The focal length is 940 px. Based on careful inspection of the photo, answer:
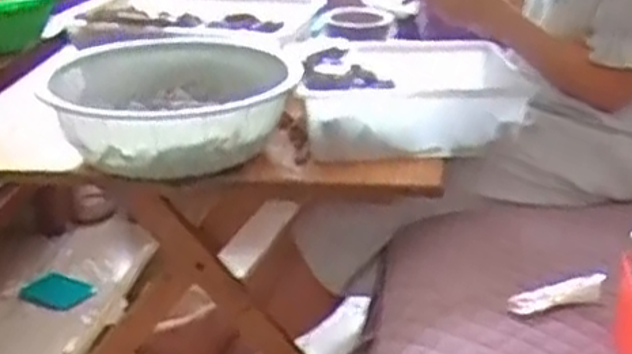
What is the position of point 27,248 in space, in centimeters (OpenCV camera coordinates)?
(-64.8, 16.1, 221.8)

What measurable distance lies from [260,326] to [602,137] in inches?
22.62

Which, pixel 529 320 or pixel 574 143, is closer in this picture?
pixel 529 320

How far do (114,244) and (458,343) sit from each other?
1399mm

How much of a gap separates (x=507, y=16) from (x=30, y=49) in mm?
989

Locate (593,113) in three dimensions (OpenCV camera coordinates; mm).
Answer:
(407, -93, 1341)

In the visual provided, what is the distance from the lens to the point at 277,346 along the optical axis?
1.420 meters

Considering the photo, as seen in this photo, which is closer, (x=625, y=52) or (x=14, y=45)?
(x=625, y=52)

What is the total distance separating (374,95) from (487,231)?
25.8 centimetres

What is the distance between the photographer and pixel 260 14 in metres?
1.615

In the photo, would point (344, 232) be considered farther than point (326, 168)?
Yes

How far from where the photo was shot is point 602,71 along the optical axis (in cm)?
131.5

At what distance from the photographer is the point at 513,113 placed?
1.272 meters

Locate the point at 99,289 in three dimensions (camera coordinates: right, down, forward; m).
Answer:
(-0.434, 0.227, 1.975)

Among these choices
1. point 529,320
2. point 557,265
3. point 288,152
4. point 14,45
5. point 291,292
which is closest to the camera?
point 529,320

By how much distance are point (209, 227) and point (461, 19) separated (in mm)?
484

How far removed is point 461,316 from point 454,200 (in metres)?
0.325

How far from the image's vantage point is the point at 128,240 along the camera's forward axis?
2.260m

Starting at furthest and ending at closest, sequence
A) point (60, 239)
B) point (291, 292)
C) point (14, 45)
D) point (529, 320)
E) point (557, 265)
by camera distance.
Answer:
point (60, 239), point (14, 45), point (291, 292), point (557, 265), point (529, 320)

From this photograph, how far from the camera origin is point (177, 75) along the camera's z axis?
4.479ft

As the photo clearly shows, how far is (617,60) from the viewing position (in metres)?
1.296

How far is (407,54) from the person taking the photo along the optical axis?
1458 mm

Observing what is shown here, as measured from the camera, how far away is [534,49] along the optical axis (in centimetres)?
133.1
